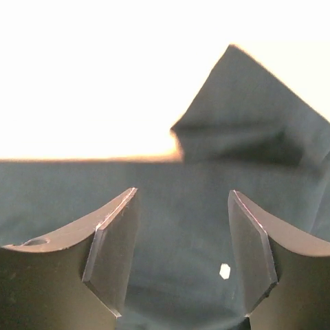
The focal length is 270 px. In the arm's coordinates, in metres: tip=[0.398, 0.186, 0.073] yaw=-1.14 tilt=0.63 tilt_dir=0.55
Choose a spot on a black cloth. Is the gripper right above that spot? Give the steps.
Black cloth: at (241, 131)
Where the gripper would land: (189, 171)
Offset right in the image ≈ 0.036 m
Offset up in the image ≈ 0.031 m
Image right, in the arm's axes = (cos(yaw), sin(yaw)) = (cos(-1.14), sin(-1.14)) = (0.418, -0.909)
Image up, in the arm's axes = (-sin(yaw), cos(yaw)) = (0.909, 0.418)
Move = offset right · image right + offset up · image up = 0.036 · (0.418, -0.909) + 0.031 · (0.909, 0.418) = (0.043, -0.020) m
New position = tip + move = (0.398, 0.186) + (0.043, -0.020) = (0.441, 0.166) m
Length of the move = √(0.043² + (-0.020)²) = 0.047 m
Lined up (within 0.02 m)? 0.047 ≥ 0.02, so no
